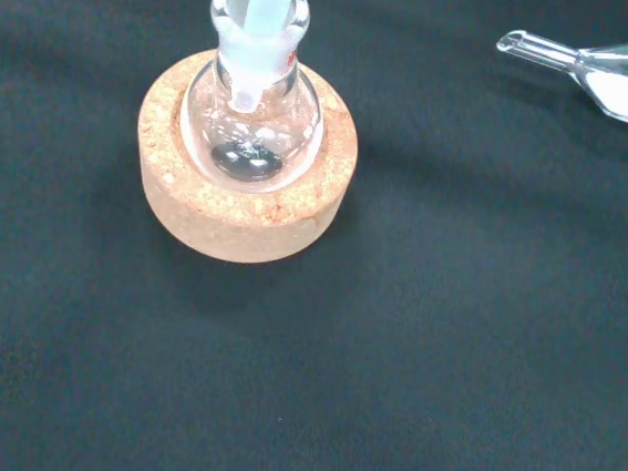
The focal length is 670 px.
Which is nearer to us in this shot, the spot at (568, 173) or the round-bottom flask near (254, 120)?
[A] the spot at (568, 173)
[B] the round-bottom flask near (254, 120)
[B]

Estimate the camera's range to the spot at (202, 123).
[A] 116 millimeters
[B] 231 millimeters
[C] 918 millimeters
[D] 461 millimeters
[B]

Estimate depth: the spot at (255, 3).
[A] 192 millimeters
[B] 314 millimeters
[A]

